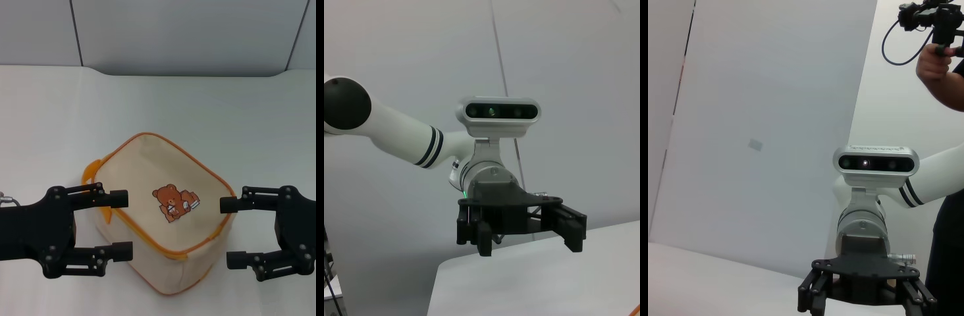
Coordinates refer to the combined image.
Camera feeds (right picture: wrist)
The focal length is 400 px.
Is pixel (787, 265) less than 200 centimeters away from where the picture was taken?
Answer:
Yes.
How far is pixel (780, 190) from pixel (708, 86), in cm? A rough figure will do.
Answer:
28 centimeters or so.
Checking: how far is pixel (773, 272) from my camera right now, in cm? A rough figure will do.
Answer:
Somewhere near 86 centimeters.
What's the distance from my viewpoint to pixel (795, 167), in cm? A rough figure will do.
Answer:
Maybe 86 centimeters.
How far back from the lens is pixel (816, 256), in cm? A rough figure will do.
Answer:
Estimated at 86 centimeters.
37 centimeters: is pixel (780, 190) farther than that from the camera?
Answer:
Yes.
